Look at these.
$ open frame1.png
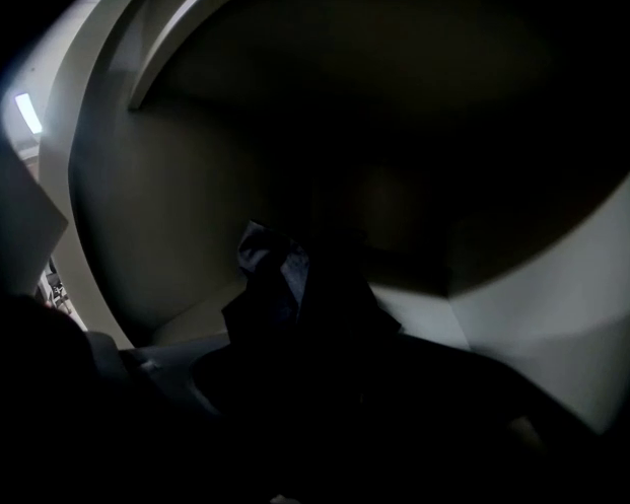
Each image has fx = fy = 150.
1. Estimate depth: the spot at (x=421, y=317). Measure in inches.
About 5.9 in
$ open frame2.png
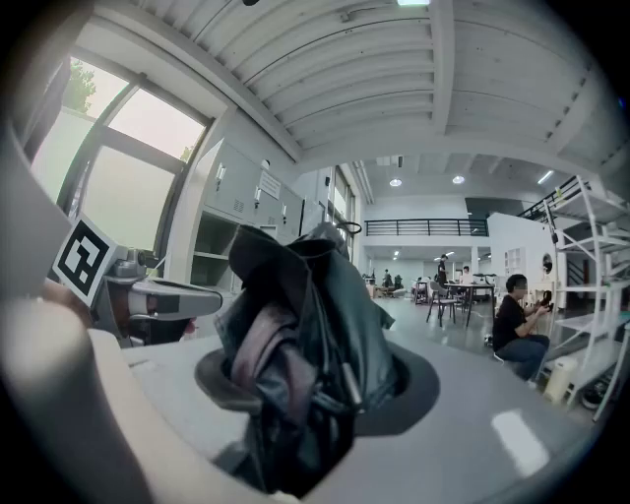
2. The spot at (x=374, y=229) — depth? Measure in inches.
About 230.5 in
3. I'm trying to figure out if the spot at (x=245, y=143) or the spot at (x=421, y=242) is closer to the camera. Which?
The spot at (x=245, y=143)
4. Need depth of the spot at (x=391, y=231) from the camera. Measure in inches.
About 217.5 in
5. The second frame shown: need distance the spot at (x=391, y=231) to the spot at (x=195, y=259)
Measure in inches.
About 239.9 in
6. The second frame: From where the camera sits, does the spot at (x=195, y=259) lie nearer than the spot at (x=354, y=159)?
Yes
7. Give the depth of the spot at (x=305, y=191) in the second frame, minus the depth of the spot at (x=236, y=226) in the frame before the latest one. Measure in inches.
84.6 in
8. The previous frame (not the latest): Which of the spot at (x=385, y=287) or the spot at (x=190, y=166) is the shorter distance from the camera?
The spot at (x=190, y=166)
